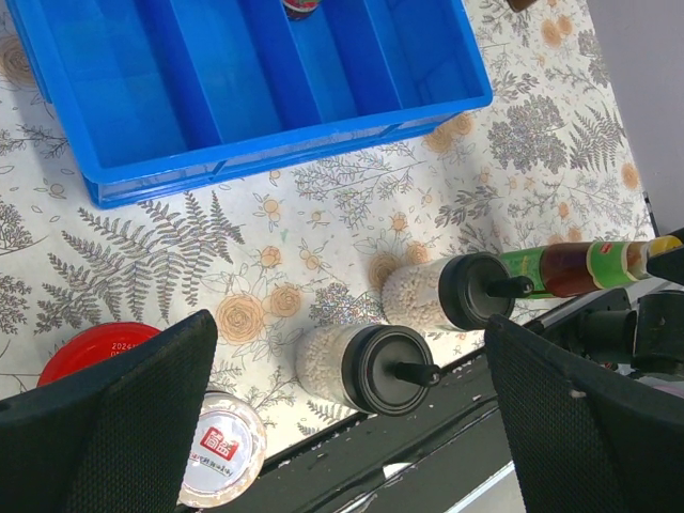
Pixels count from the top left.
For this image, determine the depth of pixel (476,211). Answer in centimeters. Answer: 51.0 cm or so.
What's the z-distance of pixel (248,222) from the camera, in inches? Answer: It's about 15.3 in away.
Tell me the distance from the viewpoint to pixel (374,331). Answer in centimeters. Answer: Around 31.0 cm.
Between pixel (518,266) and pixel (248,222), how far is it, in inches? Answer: About 10.4 in, straight-line.
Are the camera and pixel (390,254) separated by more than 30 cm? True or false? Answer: True
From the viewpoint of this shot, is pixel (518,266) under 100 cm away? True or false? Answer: True
